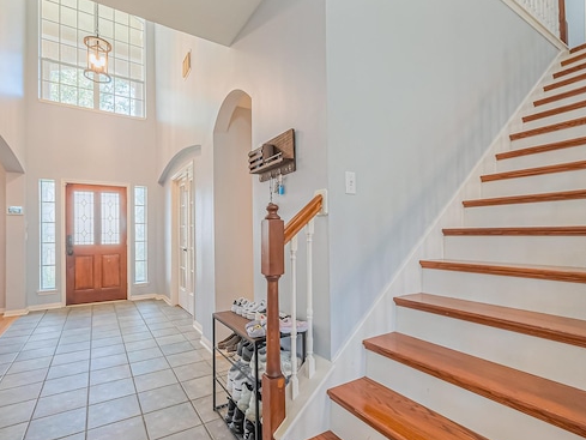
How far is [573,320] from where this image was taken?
1.35m

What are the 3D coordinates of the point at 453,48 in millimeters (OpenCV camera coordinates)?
(1127, -1208, 2324)

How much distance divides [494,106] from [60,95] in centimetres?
631

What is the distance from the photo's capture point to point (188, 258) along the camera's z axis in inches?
179

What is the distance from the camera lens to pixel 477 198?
2369mm

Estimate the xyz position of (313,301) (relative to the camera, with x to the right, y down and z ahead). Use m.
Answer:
(0.10, 0.45, 1.69)

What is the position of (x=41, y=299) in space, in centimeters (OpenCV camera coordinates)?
(-408, 128, 480)

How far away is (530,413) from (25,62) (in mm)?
6974

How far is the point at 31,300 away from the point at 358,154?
18.5 ft

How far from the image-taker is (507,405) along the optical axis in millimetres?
1118

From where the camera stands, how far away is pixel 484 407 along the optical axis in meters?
1.18

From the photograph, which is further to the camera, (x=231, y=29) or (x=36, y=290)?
(x=36, y=290)

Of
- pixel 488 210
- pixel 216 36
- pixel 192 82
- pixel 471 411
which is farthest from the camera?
pixel 192 82

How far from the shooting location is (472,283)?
67.8 inches

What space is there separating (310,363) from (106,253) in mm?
5178

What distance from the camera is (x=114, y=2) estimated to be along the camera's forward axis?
211 centimetres

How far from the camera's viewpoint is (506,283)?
5.24 ft

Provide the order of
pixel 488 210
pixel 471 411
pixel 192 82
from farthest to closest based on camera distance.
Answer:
1. pixel 192 82
2. pixel 488 210
3. pixel 471 411

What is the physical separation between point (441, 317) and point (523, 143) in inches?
69.7

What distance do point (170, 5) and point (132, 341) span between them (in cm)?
325

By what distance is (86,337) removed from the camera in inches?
138

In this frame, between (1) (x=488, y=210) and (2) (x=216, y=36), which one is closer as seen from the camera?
(1) (x=488, y=210)

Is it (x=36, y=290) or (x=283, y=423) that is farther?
(x=36, y=290)
